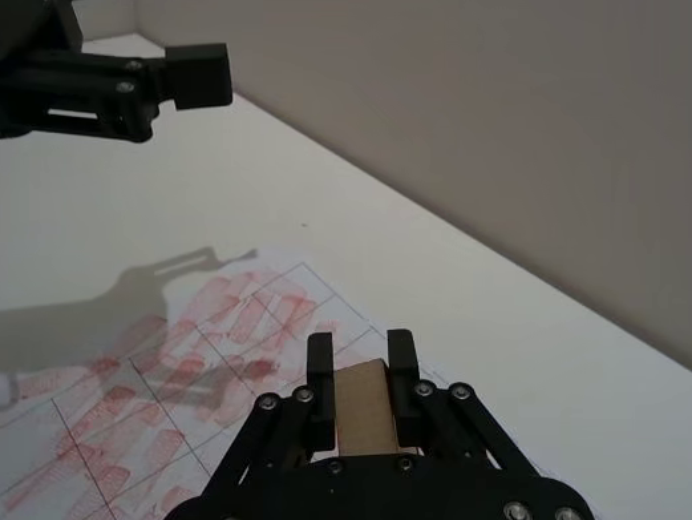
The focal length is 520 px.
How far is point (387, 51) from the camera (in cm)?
38.5
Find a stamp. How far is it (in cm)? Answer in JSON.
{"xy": [367, 410], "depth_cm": 14.8}
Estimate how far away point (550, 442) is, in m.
0.256
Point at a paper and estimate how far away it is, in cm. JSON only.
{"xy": [189, 351], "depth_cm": 29.2}
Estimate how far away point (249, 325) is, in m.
0.308
